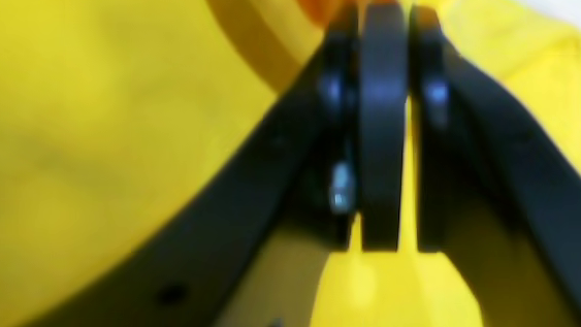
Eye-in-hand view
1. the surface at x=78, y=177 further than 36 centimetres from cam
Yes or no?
no
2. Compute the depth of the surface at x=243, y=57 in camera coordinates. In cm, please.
18.6 centimetres
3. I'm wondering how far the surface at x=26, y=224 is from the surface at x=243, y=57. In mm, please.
80 millimetres
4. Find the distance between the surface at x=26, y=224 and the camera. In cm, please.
18.8 centimetres
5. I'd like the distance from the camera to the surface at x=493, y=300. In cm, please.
8.0 centimetres
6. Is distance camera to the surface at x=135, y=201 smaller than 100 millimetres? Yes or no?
no
